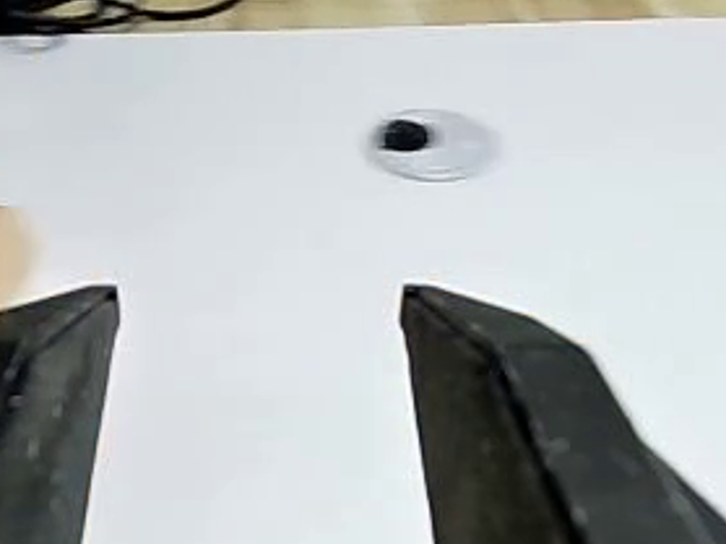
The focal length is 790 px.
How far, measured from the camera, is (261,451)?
8.94 inches

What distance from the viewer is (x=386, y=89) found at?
0.40m

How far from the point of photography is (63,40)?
1.395ft

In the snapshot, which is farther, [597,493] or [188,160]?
[188,160]

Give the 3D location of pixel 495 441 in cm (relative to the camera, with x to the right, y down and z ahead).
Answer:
(1.1, 1.5, 7.1)

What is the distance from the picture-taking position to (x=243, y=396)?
242mm

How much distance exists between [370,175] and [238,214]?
0.06 m

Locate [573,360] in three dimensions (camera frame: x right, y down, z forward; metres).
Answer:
(0.019, 0.008, 0.074)

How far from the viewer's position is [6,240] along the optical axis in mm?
243

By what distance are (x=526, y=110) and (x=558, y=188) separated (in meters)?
0.07

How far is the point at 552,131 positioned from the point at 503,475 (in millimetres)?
324

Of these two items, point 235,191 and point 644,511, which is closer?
point 644,511

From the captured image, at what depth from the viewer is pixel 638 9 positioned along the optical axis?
506 millimetres

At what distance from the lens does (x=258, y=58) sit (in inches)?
16.47

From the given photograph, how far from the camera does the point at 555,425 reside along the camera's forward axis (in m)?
0.07

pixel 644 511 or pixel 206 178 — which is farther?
pixel 206 178

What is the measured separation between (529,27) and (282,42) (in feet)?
0.47

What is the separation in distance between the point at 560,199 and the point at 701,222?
0.05 metres

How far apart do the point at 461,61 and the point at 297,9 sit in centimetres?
13.4

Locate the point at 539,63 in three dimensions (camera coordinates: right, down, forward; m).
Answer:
(0.091, -0.110, 0.429)

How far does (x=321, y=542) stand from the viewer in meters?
0.21
